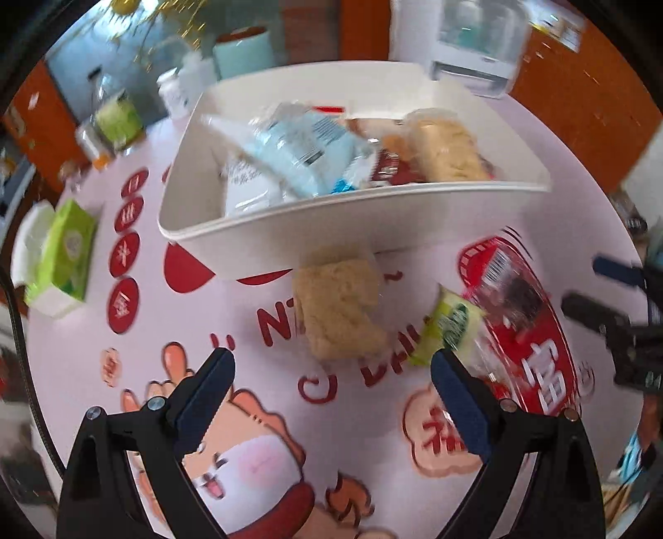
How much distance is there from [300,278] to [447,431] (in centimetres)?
16.5

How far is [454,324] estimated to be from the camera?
17.7 cm

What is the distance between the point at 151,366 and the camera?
0.181 m

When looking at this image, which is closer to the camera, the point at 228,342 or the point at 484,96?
the point at 228,342

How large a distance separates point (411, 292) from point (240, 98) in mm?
308

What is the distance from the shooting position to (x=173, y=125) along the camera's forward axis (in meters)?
0.344

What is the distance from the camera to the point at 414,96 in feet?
0.945

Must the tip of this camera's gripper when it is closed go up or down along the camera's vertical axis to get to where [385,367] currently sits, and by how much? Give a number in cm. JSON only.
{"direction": "down", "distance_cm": 3.0}

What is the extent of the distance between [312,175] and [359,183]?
0.035 meters

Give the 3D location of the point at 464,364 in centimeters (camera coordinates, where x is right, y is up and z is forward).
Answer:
(11.0, -6.8, 17.9)

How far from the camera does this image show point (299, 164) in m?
0.170

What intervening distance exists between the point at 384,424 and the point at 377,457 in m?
0.027

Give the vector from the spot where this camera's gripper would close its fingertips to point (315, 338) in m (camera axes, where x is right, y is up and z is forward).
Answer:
(-0.009, -0.004, 0.037)

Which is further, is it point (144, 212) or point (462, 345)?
point (144, 212)

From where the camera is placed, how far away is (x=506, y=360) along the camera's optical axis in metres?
0.177

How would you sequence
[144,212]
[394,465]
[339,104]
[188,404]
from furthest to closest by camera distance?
[339,104], [144,212], [394,465], [188,404]

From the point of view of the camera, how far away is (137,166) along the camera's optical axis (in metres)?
0.300

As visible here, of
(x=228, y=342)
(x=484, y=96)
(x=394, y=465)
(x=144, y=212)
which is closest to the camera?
(x=394, y=465)

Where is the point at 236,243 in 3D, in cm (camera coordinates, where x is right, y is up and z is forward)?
(-5.9, 2.4, 15.5)

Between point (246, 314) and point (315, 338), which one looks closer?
point (315, 338)

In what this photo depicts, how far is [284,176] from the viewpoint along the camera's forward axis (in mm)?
173

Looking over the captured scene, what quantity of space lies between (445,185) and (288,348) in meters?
0.160

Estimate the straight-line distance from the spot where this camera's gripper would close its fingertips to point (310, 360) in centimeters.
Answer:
6.2

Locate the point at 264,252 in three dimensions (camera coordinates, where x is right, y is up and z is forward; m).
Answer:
(-0.046, 0.020, 0.174)

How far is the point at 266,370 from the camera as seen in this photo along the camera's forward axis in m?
0.183

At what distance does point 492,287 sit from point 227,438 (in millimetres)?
262

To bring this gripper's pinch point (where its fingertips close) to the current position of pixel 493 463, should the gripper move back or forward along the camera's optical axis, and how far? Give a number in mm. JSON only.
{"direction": "back", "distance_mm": 88}
